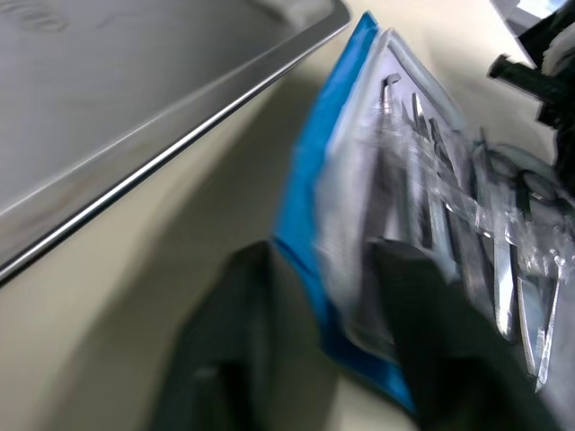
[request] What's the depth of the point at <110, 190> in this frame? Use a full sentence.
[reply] The point at <110, 190> is at a depth of 10.4 centimetres.
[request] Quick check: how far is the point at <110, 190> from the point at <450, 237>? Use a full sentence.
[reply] The distance from the point at <110, 190> to the point at <450, 237> is 11.3 centimetres.
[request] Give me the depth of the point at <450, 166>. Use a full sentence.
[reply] The range from the camera to the point at <450, 166> is 15.6 centimetres.
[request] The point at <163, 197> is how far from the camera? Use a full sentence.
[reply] The distance from the camera to the point at <163, 197> comes out to 11.5 centimetres.
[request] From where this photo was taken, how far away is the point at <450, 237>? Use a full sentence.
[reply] The point at <450, 237> has a depth from the camera of 12.5 centimetres.
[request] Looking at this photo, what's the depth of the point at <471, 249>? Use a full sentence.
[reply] The z-distance from the camera to the point at <471, 249> is 12.6 centimetres.
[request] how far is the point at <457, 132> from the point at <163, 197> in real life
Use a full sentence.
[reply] The estimated distance from the point at <457, 132> to the point at <163, 197> is 15.4 centimetres.
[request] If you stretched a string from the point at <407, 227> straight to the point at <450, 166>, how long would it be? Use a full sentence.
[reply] Measured point to point, the point at <407, 227> and the point at <450, 166> are 5.7 centimetres apart.
